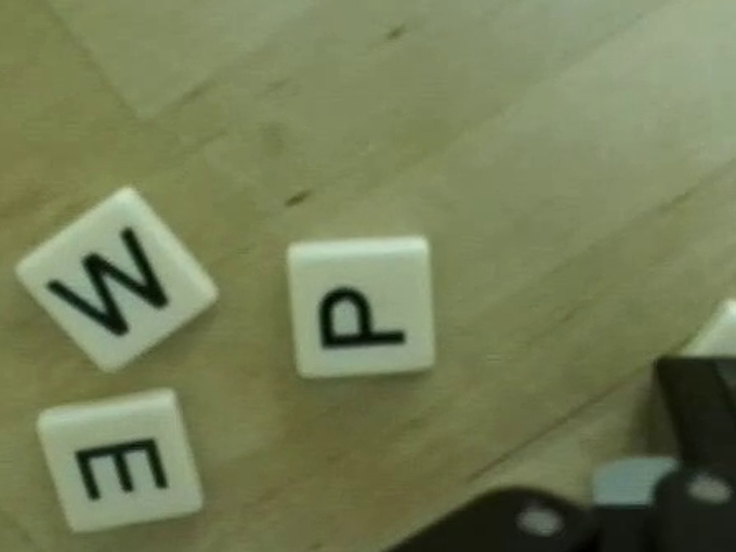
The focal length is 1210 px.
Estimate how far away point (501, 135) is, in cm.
15.6
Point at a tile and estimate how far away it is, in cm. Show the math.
Pixel: (112, 277)
Edge pixels: (58, 323), (179, 237)
Span in pixels = √((179 - 58)² + (323 - 237)²) = 148 px
Real span ≈ 2.0 cm
Distance from the camera = focal length · real span / span in pixels = 1210 · 2.0 / 148 = 16.4 cm
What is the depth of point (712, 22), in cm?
15.3
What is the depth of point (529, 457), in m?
0.175
